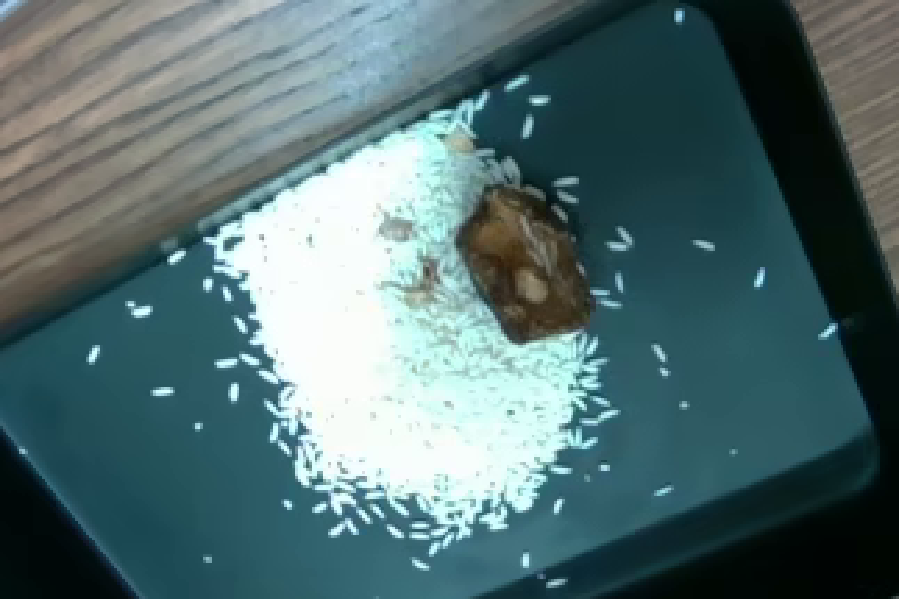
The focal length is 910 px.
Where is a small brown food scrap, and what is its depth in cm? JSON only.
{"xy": [516, 243], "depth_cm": 24.1}
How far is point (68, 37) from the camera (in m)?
0.244
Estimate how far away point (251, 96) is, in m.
0.250
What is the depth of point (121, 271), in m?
0.264
